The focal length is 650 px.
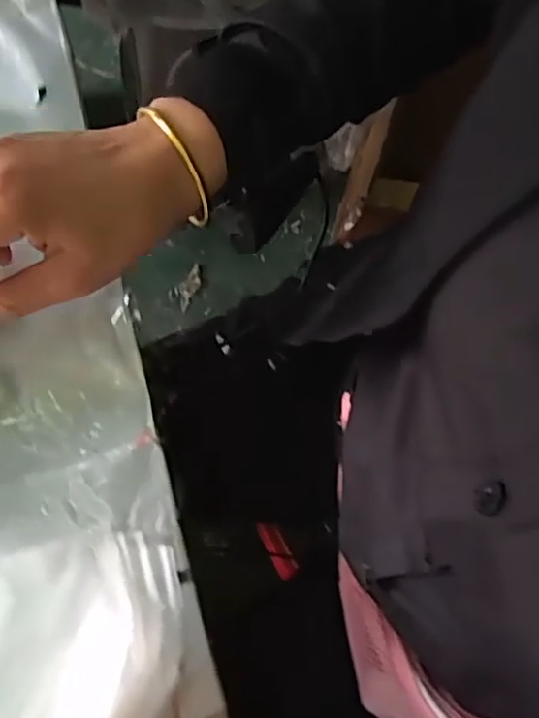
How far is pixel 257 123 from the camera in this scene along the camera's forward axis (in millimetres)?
327

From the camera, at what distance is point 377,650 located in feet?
1.374

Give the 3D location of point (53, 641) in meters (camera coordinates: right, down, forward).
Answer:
(-0.117, 0.152, 0.345)

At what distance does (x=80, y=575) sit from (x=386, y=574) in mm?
165

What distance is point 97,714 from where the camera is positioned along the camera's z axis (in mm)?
325

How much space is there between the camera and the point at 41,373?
39.1 centimetres

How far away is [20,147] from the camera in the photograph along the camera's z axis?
279mm

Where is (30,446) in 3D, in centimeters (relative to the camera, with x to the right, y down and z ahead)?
(-14.3, 5.2, 37.9)

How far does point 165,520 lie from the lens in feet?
1.233

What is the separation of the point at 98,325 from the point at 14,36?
0.741 ft

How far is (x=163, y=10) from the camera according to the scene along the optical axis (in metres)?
0.781

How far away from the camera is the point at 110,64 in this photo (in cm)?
129.7

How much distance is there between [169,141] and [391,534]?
220mm

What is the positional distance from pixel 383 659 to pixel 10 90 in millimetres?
448

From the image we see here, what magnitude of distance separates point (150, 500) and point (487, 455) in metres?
0.223

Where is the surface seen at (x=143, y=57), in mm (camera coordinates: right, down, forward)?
(-186, -438, 934)

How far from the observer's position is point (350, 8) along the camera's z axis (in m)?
0.315
